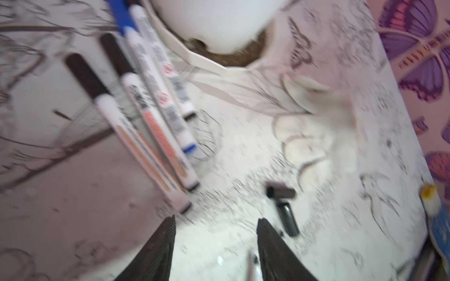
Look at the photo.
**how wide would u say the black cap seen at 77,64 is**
1.2 cm

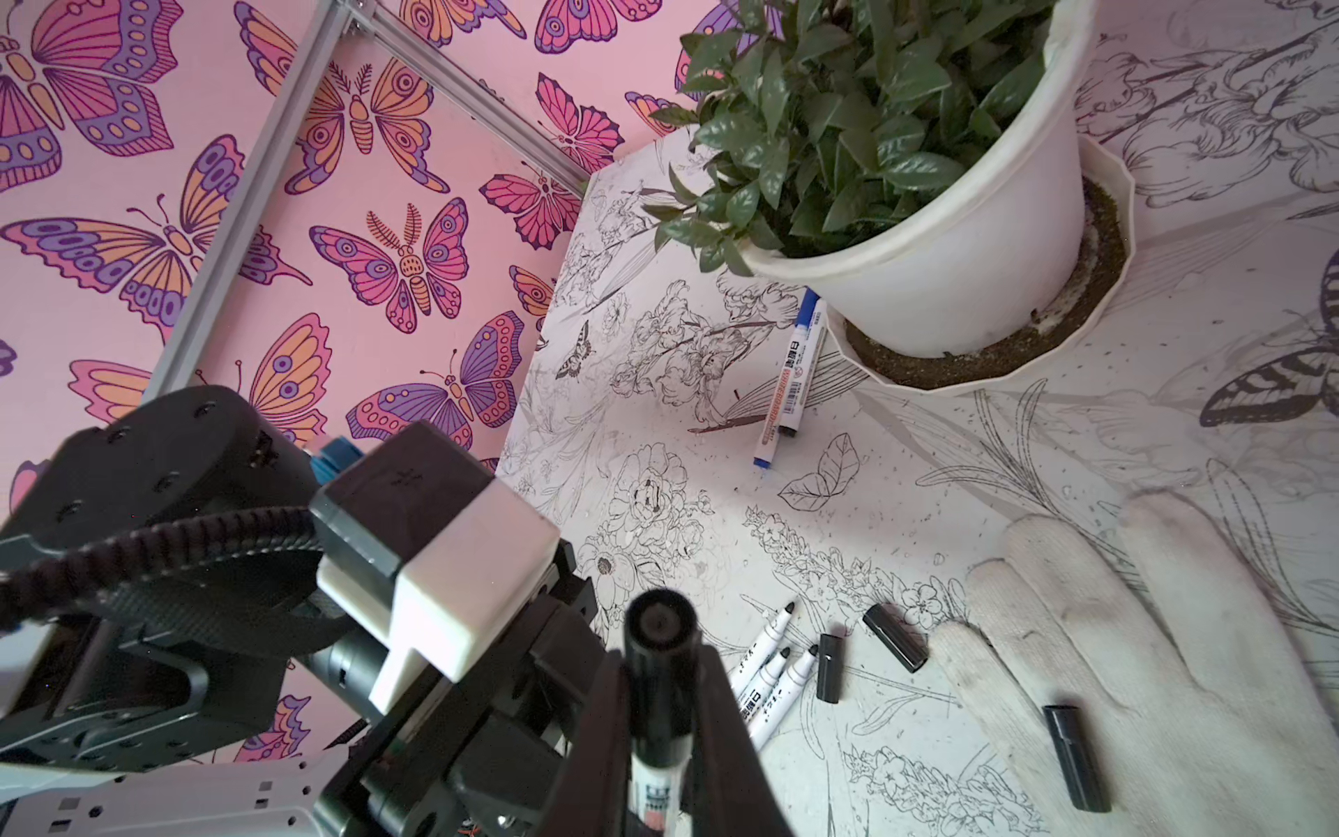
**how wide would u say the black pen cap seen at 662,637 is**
1.1 cm

